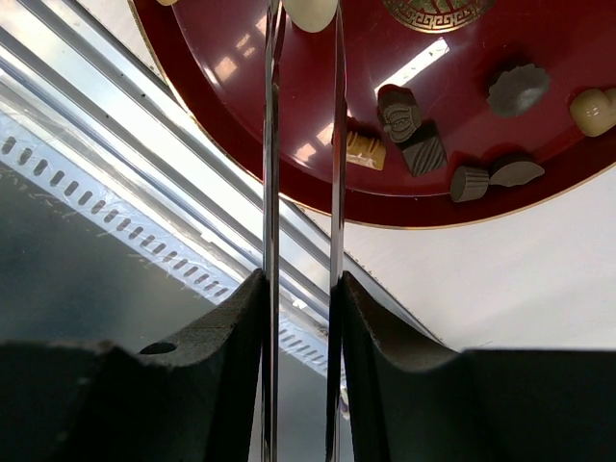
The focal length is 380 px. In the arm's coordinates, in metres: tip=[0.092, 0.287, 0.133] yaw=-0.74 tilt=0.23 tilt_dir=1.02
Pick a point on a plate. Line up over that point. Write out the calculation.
Plate: pixel (448, 57)
Spot straight below the gripper: (313, 148)
Offset right in the image: about 0.073 m
Offset up in the image: about 0.058 m
Image right, in the arm's axes = (cos(yaw), sin(yaw)) = (cos(-0.74), sin(-0.74)) = (0.738, -0.674)
Image up, in the arm's axes = (-sin(yaw), cos(yaw)) = (0.674, 0.738)
Move = offset right * image right + offset up * image up = 0.073 * (0.738, -0.674) + 0.058 * (0.674, 0.738) = (0.093, -0.006) m
Goal = tip + move = (0.092, 0.287) + (0.093, -0.006) = (0.185, 0.281) m
Distance to move = sqrt(0.093^2 + (-0.006)^2) = 0.093 m
Lined up before moving (within 0.02 m)? 0.093 >= 0.02, so no
